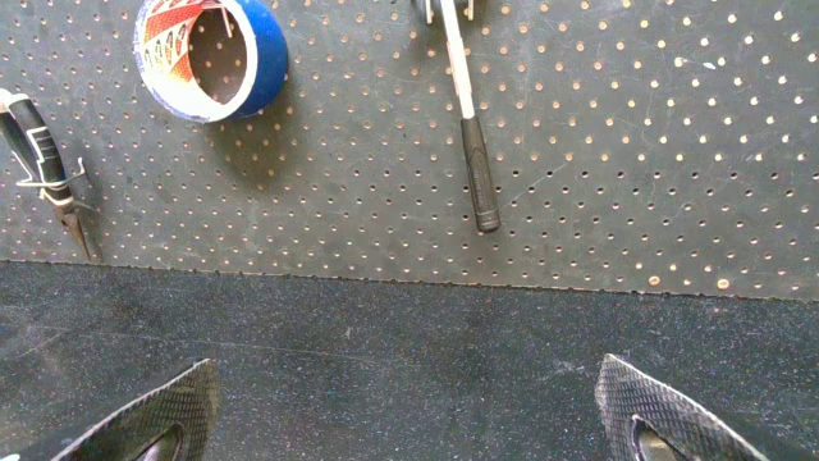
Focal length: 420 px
Straight-line range from the fingertips to the tape located at (x=210, y=58): 33.1 centimetres.
The forward distance from the fingertips along the gripper's pointing direction to the hammer located at (x=467, y=122) is 24.5 centimetres.
I need to move sideways to line up with the pliers located at (x=51, y=167), and the move is 31.7 centimetres left.
Projected onto the approach axis, the distance from the fingertips to the pliers located at (x=51, y=167) comes to 26.9 centimetres.
